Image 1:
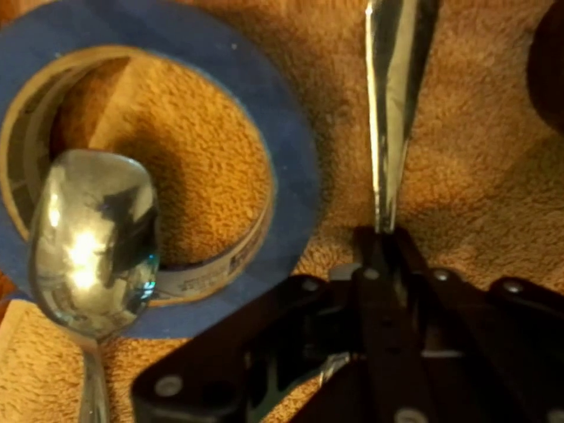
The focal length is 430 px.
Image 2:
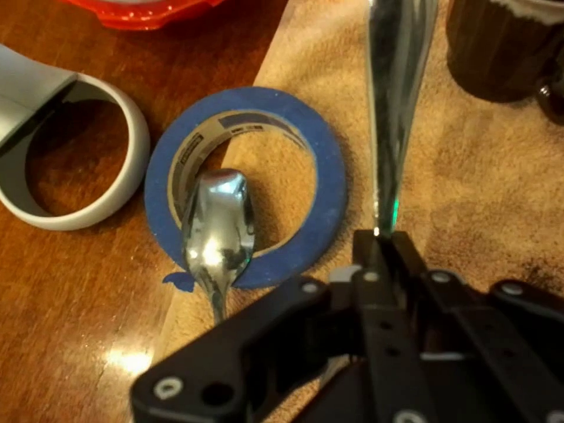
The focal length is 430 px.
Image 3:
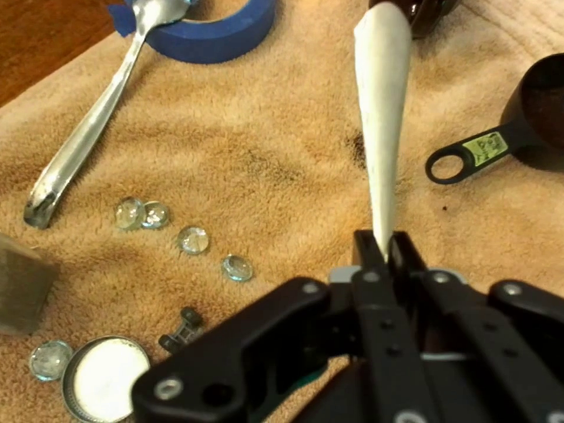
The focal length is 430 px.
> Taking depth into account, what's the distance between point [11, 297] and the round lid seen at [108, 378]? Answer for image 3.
6.6 cm
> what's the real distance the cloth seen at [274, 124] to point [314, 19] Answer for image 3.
10.0 cm
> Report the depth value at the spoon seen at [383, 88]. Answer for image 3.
17.1 cm
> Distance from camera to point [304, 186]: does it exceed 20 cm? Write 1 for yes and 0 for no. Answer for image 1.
0
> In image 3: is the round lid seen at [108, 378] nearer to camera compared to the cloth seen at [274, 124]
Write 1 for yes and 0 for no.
1
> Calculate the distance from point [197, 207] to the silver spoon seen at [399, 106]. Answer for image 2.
12.6 cm
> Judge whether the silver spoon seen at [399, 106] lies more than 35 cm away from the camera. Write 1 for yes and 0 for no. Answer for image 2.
0
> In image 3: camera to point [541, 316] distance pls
10.6 cm
